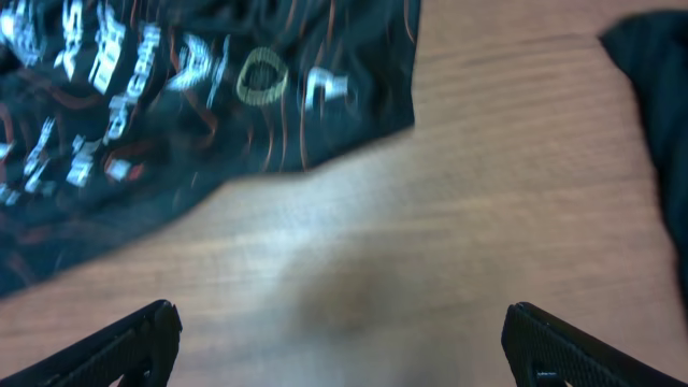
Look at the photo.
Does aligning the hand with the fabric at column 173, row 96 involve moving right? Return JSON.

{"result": false}

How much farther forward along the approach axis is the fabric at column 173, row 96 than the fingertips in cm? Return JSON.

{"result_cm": 18.9}

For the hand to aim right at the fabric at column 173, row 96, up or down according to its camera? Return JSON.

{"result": "up"}

